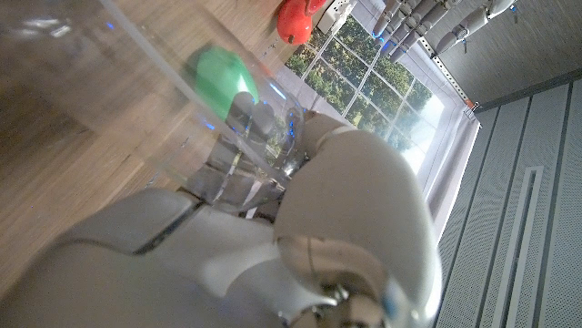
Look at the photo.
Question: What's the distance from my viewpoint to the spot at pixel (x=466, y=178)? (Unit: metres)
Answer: 1.617 m

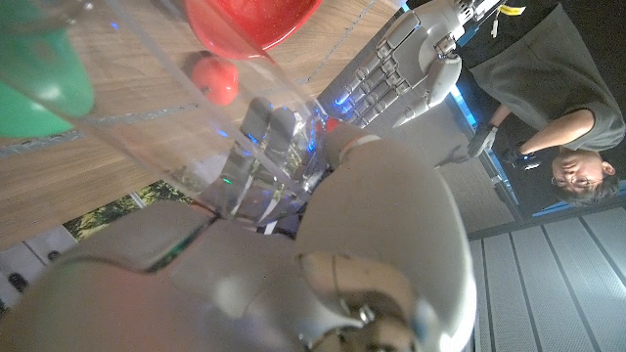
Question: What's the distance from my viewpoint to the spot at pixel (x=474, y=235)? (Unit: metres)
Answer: 1.942 m

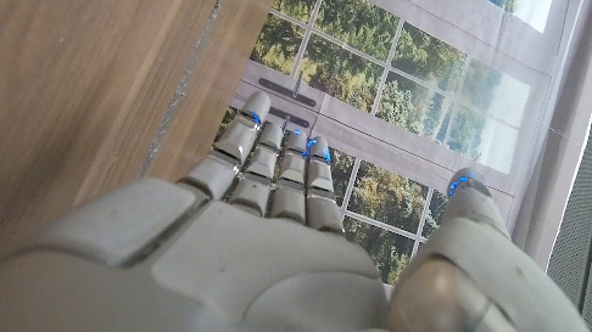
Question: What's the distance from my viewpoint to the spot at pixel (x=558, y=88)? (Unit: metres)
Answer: 0.644 m

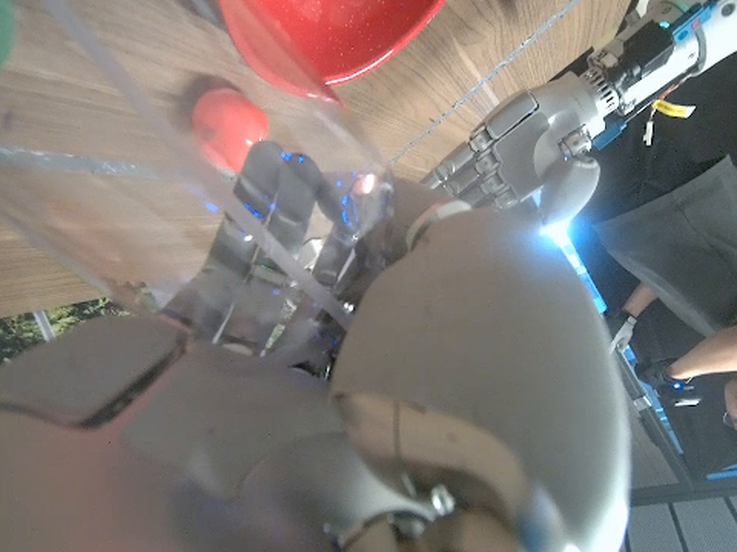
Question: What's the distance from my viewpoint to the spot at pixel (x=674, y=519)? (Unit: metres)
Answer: 1.571 m

